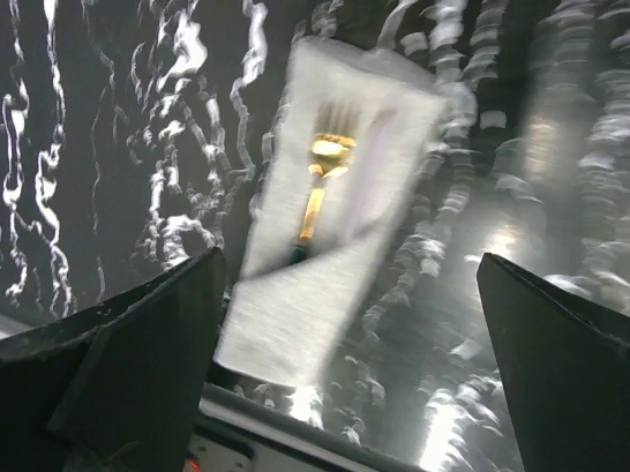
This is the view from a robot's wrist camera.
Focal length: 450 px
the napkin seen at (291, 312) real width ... 9.4 cm
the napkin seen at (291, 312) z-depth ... 33.3 cm
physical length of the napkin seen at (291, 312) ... 25.8 cm
